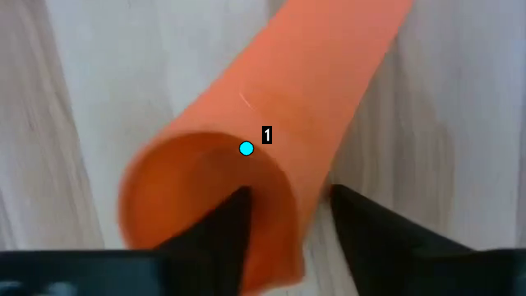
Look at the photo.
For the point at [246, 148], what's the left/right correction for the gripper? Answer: left 0.017 metres
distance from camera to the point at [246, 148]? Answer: about 0.100 metres
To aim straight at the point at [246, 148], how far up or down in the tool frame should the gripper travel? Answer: up 0.022 metres
